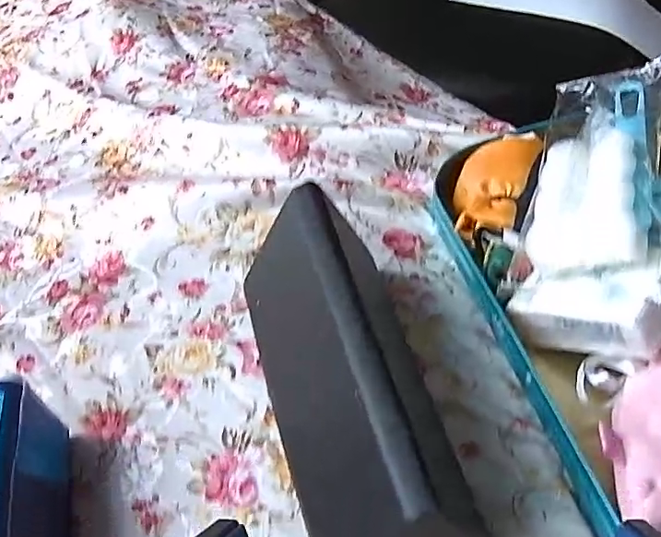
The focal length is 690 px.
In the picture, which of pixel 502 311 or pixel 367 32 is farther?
pixel 367 32

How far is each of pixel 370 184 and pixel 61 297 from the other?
0.180 metres

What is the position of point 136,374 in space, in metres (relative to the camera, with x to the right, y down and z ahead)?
(-0.093, 0.048, 0.316)

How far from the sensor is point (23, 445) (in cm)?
24.9

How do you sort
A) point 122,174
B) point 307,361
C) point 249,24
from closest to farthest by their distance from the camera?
point 307,361 < point 122,174 < point 249,24

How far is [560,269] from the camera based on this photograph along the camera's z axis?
10.76 inches

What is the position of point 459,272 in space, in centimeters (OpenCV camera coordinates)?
(6.4, 0.2, 33.8)

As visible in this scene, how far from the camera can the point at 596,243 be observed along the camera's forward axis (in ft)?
0.862

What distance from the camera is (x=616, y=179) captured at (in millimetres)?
275

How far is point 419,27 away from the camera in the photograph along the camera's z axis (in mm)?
658

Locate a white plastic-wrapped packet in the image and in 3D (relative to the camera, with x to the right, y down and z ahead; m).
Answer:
(595, 213), at (0.107, -0.024, 0.267)

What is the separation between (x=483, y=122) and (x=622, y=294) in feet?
0.941

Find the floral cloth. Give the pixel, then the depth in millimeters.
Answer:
[106, 139], 450 millimeters

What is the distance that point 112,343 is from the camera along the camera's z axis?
333 mm

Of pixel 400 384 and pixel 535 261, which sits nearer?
pixel 400 384

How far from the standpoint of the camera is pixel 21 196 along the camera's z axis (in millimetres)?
426

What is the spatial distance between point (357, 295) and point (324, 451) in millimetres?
56

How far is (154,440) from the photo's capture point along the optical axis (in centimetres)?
29.0

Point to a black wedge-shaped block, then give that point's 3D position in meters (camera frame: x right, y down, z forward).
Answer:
(355, 398), at (0.008, 0.042, 0.222)

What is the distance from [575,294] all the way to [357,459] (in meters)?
0.123
